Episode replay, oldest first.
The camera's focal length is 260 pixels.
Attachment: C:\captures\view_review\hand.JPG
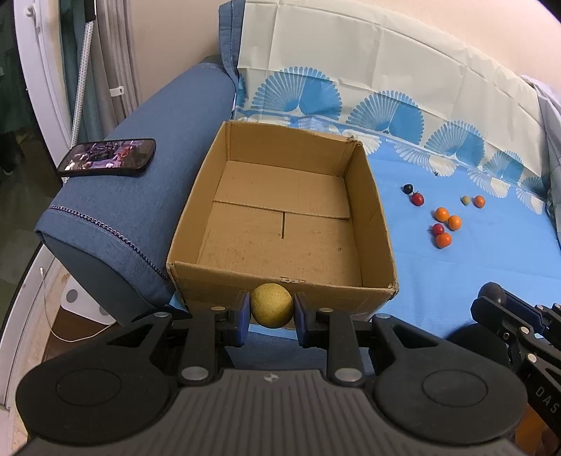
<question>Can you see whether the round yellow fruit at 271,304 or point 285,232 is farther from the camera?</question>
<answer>The farther one is point 285,232.</answer>
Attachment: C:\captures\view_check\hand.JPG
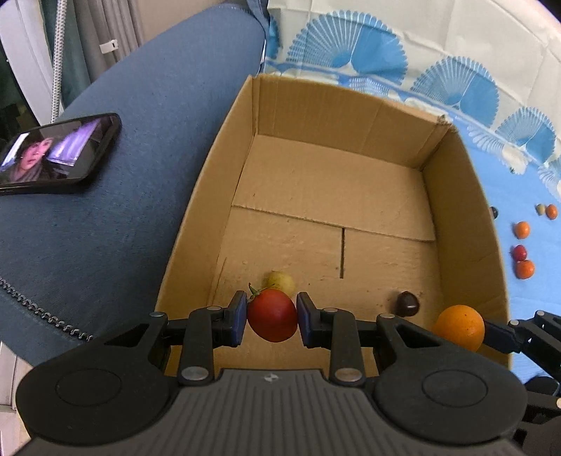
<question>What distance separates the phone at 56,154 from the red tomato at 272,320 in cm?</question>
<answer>I'd say 20.4 cm.</answer>
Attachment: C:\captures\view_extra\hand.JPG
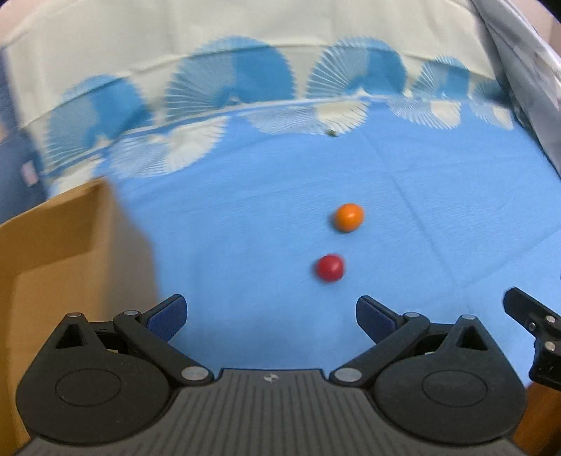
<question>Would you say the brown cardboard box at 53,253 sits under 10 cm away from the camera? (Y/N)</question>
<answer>N</answer>
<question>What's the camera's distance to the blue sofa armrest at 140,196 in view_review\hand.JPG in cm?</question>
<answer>Roughly 31.6 cm from the viewpoint.</answer>
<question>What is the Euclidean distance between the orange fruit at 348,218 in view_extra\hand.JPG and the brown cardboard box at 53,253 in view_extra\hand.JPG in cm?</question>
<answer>I get 40.6 cm.</answer>
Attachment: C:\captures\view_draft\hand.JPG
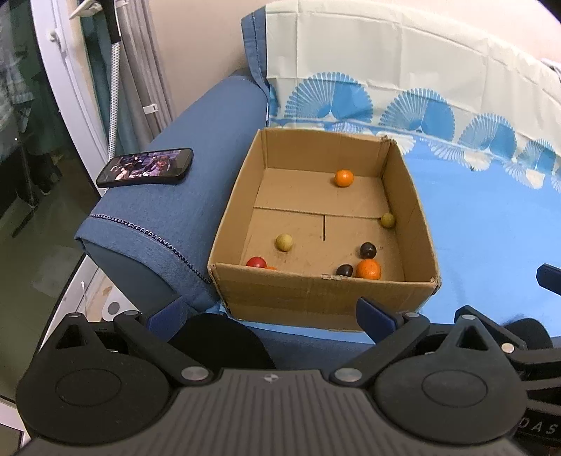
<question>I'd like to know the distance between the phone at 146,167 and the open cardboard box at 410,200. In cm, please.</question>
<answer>It's about 41.9 cm.</answer>
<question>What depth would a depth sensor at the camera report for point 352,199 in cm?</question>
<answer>Its depth is about 49.9 cm.</answer>
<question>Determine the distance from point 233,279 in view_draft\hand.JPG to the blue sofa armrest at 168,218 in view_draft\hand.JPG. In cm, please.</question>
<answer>I'd say 11.9 cm.</answer>
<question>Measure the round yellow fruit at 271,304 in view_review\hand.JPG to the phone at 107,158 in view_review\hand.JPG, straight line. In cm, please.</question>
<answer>Just about 33.3 cm.</answer>
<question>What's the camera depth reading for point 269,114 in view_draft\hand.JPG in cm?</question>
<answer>The depth is 73.4 cm.</answer>
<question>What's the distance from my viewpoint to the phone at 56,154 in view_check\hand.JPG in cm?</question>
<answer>Close to 14.6 cm.</answer>
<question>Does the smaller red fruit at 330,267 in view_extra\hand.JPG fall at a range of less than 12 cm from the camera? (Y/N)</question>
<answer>N</answer>
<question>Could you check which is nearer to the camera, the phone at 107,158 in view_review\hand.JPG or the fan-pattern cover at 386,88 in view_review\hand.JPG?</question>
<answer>The phone is in front.</answer>
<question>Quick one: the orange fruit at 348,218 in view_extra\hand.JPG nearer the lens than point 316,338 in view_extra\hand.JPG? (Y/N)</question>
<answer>N</answer>
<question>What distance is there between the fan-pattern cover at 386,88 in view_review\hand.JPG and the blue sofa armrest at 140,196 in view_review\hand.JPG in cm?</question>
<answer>~72.8 cm</answer>
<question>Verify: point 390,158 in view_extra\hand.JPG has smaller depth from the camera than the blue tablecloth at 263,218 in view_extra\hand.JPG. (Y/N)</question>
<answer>N</answer>
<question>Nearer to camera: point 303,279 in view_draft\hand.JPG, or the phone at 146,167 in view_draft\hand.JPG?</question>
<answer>It looks like point 303,279 in view_draft\hand.JPG is nearer.</answer>
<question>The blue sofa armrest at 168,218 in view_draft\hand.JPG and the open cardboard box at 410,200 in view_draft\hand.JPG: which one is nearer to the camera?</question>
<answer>The blue sofa armrest sits closer.</answer>
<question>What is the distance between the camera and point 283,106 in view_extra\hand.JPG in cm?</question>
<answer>Somewhere near 49.5 cm.</answer>
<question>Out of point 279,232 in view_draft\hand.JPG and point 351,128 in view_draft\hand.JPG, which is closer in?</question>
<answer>Point 279,232 in view_draft\hand.JPG is nearer the lens.</answer>
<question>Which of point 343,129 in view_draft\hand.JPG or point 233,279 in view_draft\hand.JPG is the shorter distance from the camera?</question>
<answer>Going with point 233,279 in view_draft\hand.JPG.</answer>
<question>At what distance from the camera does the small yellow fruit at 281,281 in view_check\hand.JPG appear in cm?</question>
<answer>Close to 24.0 cm.</answer>
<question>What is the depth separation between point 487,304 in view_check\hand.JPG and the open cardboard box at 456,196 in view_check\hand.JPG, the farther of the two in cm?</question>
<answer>8.2 cm farther.</answer>
